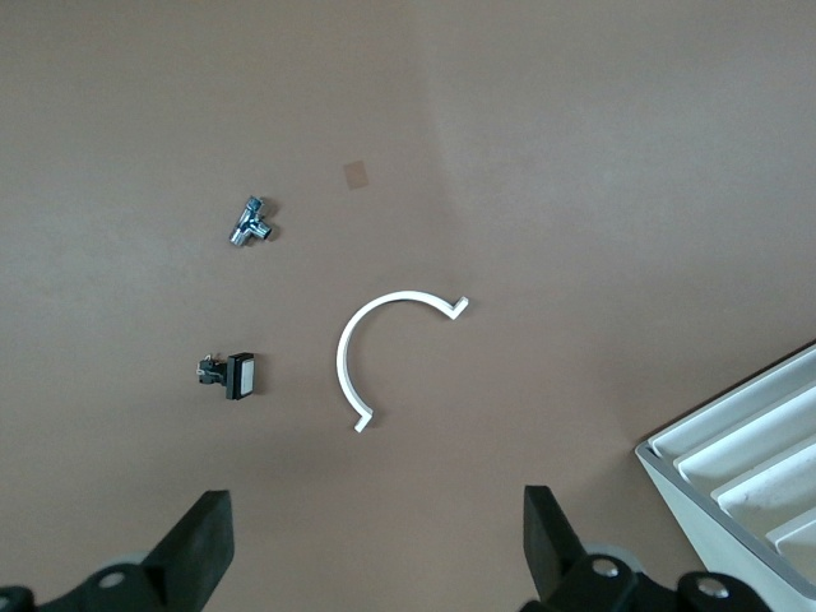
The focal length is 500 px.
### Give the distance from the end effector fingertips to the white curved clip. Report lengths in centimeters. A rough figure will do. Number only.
41

